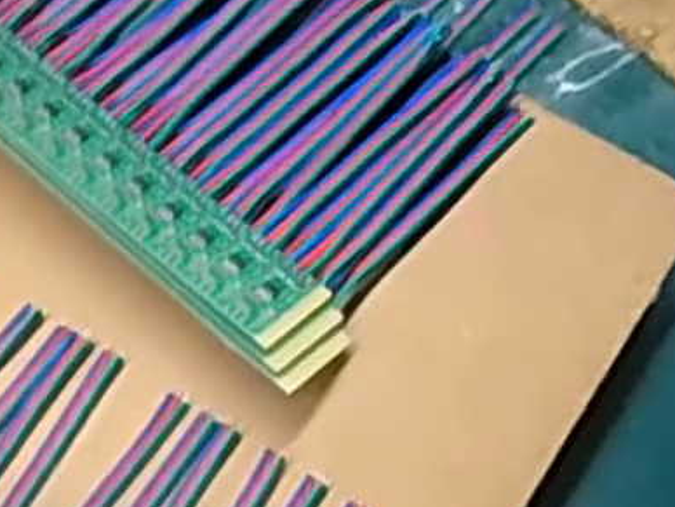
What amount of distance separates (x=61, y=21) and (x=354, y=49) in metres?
0.091

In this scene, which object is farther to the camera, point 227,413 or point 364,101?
point 364,101

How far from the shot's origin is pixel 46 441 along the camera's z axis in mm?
349

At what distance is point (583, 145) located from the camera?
1.325 feet

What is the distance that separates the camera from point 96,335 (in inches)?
14.44

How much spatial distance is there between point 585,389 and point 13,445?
6.18 inches

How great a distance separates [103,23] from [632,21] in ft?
0.643

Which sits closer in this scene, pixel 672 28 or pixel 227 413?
pixel 227 413

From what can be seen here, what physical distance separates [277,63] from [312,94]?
16mm

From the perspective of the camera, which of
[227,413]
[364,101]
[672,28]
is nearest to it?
[227,413]

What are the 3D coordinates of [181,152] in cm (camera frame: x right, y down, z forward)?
(-4.6, -2.9, 38.3)

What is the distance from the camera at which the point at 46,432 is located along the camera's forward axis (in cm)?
35.0

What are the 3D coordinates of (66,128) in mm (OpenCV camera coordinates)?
(-78, -36, 373)

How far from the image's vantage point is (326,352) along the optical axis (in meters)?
0.359

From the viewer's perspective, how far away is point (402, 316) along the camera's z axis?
37.6cm

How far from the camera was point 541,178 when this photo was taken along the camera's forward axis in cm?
40.0

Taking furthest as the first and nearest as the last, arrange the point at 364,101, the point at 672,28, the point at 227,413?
the point at 672,28 → the point at 364,101 → the point at 227,413

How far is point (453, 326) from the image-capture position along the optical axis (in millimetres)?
378

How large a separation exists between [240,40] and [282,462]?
0.424 feet

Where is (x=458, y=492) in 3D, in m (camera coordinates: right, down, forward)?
(0.032, 0.063, 0.356)

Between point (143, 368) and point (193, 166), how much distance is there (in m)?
0.060

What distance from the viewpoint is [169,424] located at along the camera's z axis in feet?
1.176
